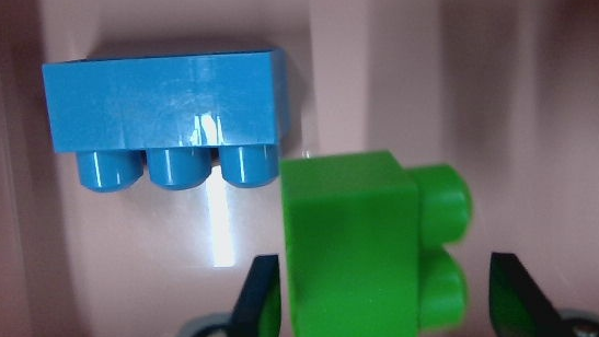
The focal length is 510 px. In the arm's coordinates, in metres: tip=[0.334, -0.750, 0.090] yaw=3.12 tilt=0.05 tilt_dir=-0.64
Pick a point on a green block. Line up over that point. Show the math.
Green block: at (369, 221)
Where the gripper would land: (383, 278)
Gap right in the image ≈ -0.004 m
Gap up in the image ≈ 0.027 m
Image right, in the arm's axes = (cos(yaw), sin(yaw)) = (cos(3.12), sin(3.12)) = (-1.000, 0.022)
Image up, in the arm's axes = (-sin(yaw), cos(yaw)) = (-0.022, -1.000)
Move = gap right × image right + gap up × image up = -0.004 × (-1.000, 0.022) + 0.027 × (-0.022, -1.000) = (0.003, -0.027) m
New position = tip + move = (0.334, -0.750) + (0.003, -0.027) = (0.337, -0.777) m
Length of the move = √(0.003² + (-0.027)²) = 0.027 m
Already lined up (within 0.02 m)? 0.027 ≥ 0.02, so no
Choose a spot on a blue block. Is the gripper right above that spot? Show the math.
Blue block: at (174, 108)
Where the gripper would land: (383, 278)
Gap right in the image ≈ -0.082 m
Gap up in the image ≈ 0.049 m
Image right, in the arm's axes = (cos(yaw), sin(yaw)) = (cos(3.12), sin(3.12)) = (-1.000, 0.022)
Image up, in the arm's axes = (-sin(yaw), cos(yaw)) = (-0.022, -1.000)
Move = gap right × image right + gap up × image up = -0.082 × (-1.000, 0.022) + 0.049 × (-0.022, -1.000) = (0.081, -0.051) m
New position = tip + move = (0.334, -0.750) + (0.081, -0.051) = (0.415, -0.801) m
Length of the move = √(0.081² + (-0.051)²) = 0.096 m
Lined up (within 0.02 m)? 0.096 ≥ 0.02, so no
